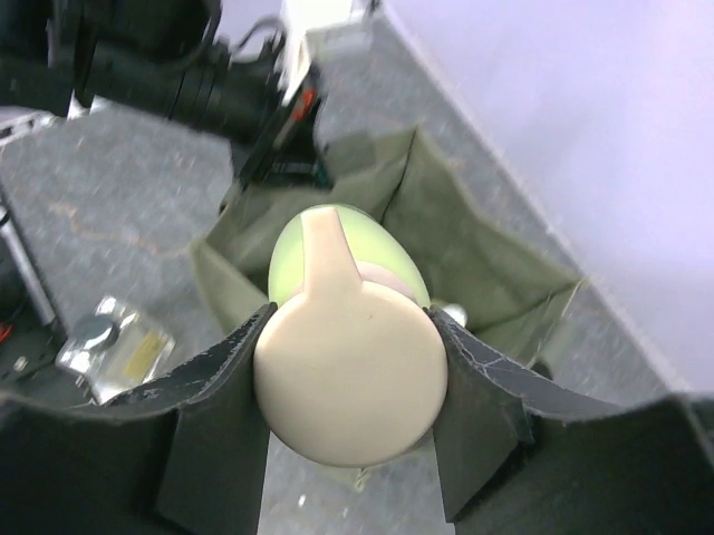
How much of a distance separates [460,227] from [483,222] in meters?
0.035

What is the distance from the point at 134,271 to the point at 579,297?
668mm

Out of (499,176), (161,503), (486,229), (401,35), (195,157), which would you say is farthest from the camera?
(401,35)

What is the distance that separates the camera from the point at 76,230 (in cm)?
59.1

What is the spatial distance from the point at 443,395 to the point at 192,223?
58.1cm

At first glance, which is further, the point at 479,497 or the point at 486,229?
the point at 486,229

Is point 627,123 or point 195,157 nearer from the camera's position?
point 627,123

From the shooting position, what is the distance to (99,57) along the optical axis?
0.236 m

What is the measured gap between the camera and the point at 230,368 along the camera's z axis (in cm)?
9.1

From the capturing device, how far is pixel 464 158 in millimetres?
749

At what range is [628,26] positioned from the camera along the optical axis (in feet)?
1.659

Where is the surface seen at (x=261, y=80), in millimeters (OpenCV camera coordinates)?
(-64, -126, 290)

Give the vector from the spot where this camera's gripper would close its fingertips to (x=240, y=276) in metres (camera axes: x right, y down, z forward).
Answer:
(-0.081, -0.011, 0.161)

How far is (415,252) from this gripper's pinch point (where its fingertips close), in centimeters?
37.2

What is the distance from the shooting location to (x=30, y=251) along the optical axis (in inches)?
22.44

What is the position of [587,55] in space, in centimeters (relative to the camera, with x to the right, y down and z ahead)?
(29.8, -27.7, 55.7)

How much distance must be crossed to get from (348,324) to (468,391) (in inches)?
1.23

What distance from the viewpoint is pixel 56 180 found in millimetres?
611

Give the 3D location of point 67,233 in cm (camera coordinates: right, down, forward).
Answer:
(-39.3, -4.8, 58.7)

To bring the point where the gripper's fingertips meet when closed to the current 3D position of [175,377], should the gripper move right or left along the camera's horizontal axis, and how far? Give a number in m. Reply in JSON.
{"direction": "left", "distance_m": 0.034}

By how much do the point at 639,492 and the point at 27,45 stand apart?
0.977 feet

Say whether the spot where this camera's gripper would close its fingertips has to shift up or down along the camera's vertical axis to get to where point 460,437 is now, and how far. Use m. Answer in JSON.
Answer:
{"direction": "down", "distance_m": 0.022}

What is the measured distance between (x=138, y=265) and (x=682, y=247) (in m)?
0.724

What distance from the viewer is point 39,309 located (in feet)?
1.783

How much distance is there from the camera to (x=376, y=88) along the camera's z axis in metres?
0.771

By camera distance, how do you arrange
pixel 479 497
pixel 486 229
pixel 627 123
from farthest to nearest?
1. pixel 627 123
2. pixel 486 229
3. pixel 479 497

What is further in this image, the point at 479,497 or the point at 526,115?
the point at 526,115
